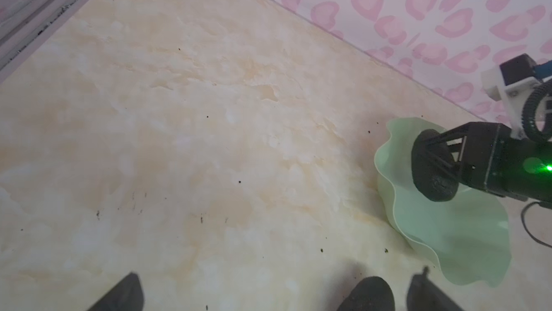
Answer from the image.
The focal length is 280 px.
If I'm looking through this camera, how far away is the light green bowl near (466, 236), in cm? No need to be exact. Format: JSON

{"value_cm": 41}

